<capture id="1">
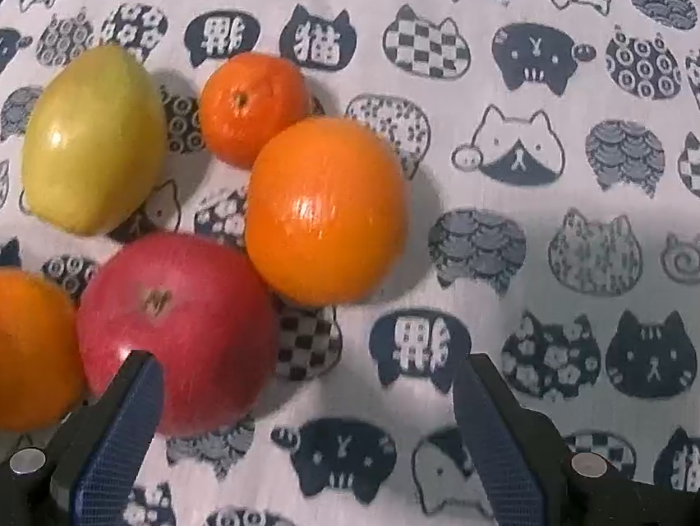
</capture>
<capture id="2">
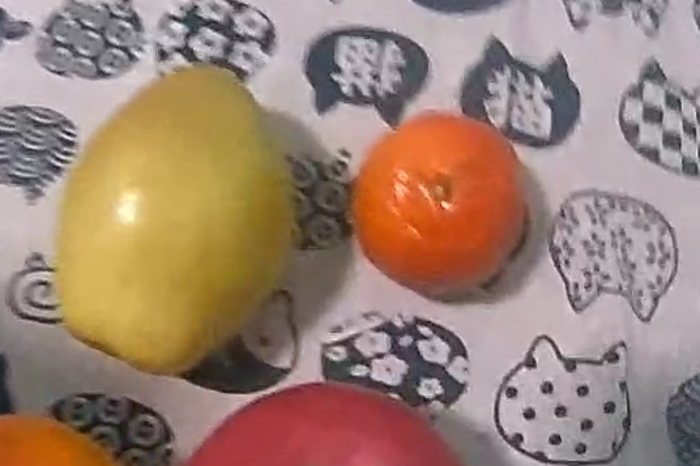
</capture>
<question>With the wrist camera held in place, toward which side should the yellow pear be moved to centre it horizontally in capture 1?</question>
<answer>right</answer>
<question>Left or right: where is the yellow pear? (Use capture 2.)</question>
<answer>left</answer>
